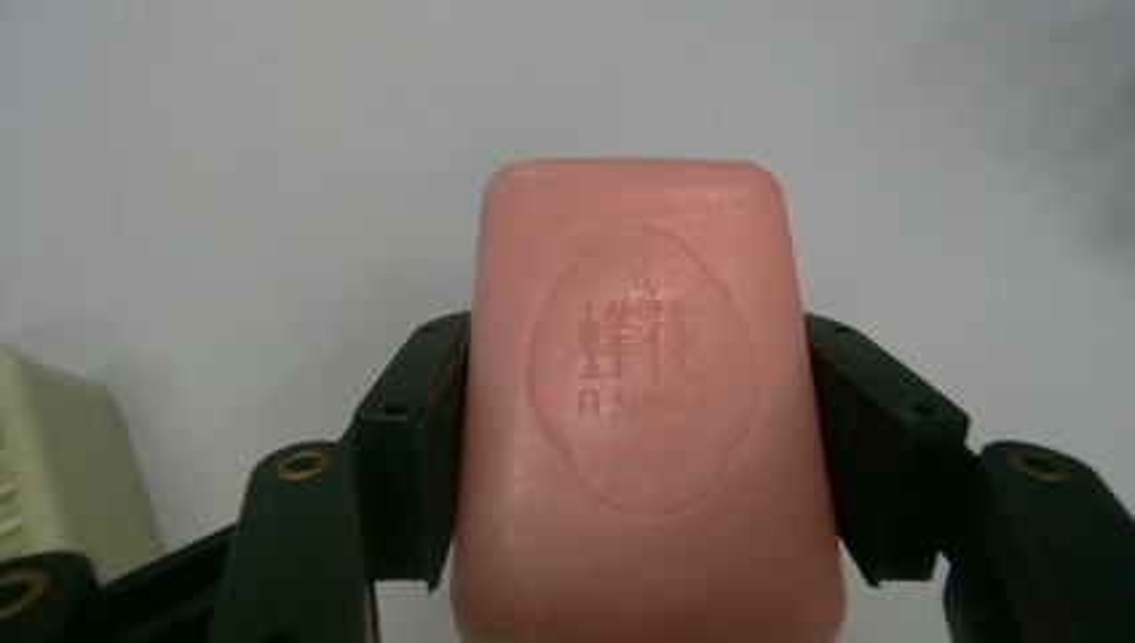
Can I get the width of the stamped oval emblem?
33 millimetres

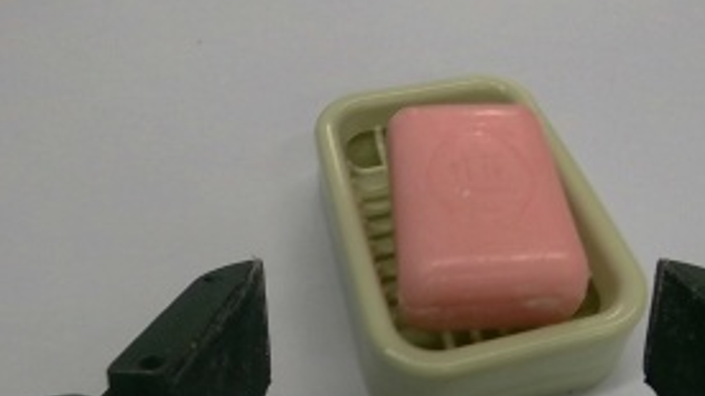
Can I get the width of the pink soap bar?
52 millimetres

